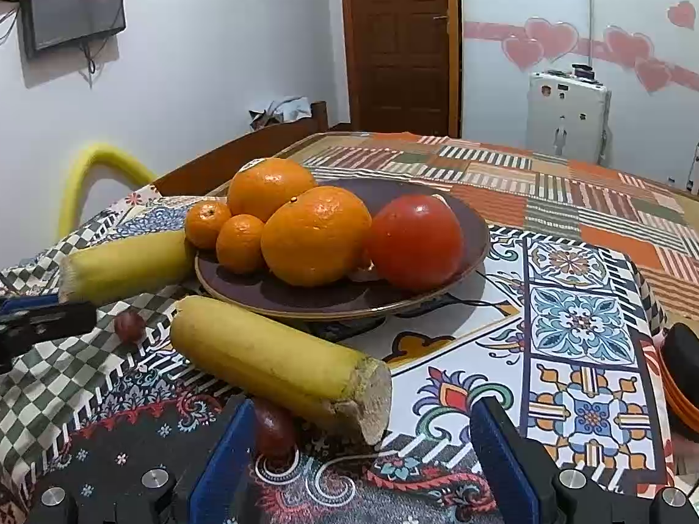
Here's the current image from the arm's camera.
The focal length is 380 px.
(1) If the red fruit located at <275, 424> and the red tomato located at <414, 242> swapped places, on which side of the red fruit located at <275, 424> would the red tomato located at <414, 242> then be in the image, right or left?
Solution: left
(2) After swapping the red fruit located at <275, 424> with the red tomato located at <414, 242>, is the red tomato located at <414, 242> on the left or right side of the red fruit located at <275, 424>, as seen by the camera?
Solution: left
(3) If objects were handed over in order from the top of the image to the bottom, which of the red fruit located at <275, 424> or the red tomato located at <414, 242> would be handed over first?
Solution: the red tomato
